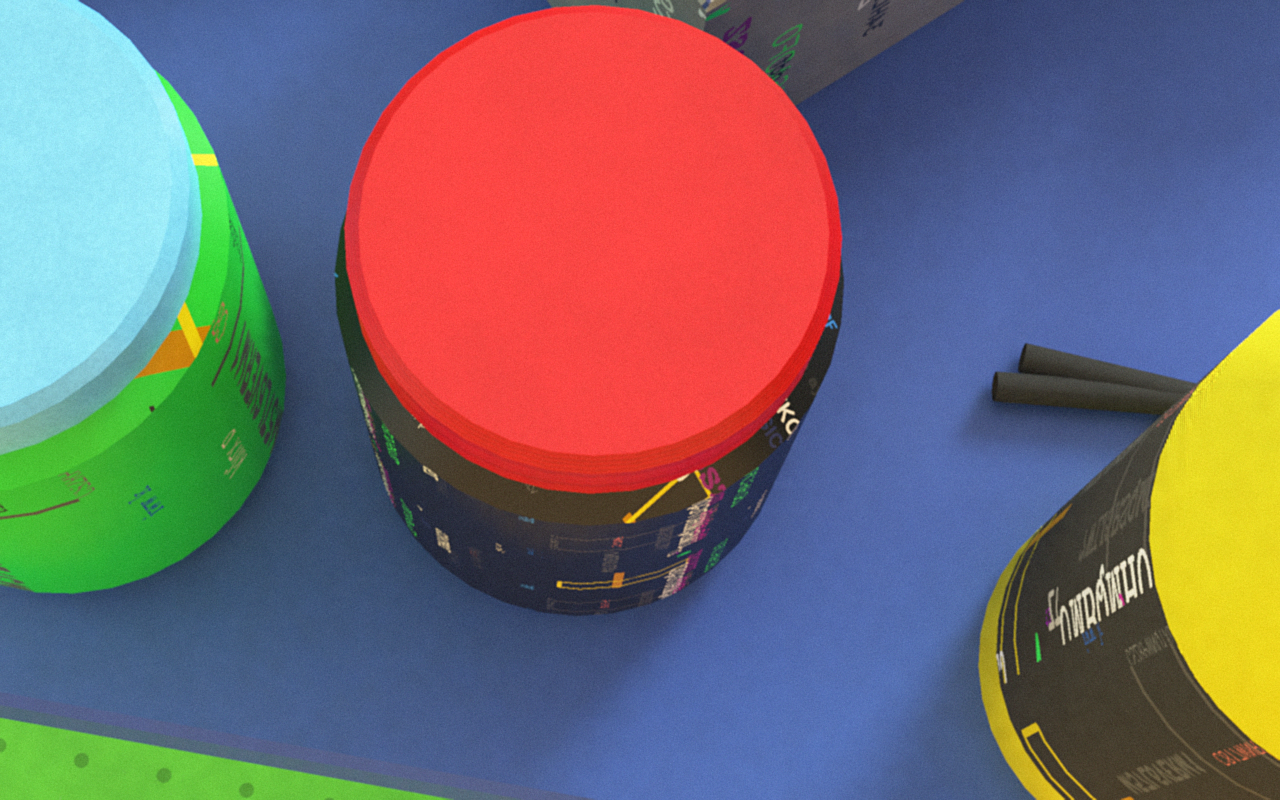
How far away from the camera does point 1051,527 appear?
1.113 ft

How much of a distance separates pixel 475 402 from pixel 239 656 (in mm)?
108

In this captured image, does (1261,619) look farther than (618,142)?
No

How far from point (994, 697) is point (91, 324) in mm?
166

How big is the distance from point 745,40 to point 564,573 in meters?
0.09

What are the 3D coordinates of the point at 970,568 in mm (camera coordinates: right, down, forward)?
(58, 30, 374)

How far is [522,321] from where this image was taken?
0.917 ft

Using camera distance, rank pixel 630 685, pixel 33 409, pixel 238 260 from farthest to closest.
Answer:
pixel 630 685 → pixel 238 260 → pixel 33 409

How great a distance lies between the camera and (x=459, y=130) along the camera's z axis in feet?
0.94

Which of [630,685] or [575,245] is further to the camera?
[630,685]

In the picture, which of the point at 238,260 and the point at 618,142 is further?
the point at 238,260

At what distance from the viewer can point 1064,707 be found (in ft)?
1.05

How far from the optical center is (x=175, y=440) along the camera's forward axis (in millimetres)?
311

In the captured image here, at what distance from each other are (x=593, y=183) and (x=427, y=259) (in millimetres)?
24

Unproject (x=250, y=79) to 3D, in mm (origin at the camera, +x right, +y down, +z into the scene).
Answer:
(-72, -59, 392)

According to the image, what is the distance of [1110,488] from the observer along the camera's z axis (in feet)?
0.98

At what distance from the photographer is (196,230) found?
0.953 feet

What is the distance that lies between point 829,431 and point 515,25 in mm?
117

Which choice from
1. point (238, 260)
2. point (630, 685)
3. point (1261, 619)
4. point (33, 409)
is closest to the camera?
point (1261, 619)

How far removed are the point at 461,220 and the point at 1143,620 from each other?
0.10 m

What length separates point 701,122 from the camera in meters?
0.29

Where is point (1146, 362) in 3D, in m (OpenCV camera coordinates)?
(0.092, -0.007, 0.386)

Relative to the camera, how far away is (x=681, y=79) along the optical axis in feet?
0.95
